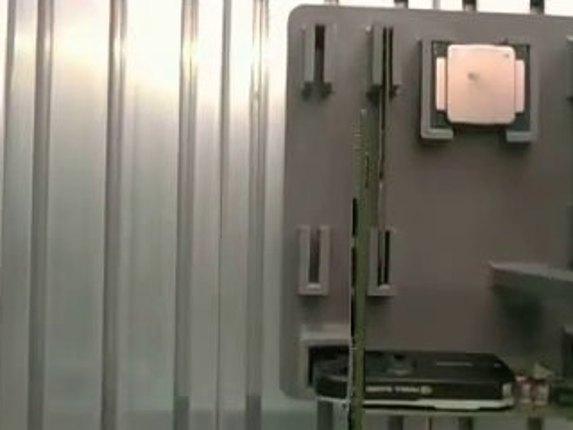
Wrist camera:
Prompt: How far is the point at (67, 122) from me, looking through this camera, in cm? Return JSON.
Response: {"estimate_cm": 39.5}

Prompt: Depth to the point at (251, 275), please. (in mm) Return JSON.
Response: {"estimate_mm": 393}

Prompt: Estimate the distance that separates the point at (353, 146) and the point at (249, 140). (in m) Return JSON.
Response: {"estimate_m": 0.058}

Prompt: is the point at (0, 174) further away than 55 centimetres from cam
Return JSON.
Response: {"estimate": false}

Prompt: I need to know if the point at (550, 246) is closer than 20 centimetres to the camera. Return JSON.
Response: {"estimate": false}

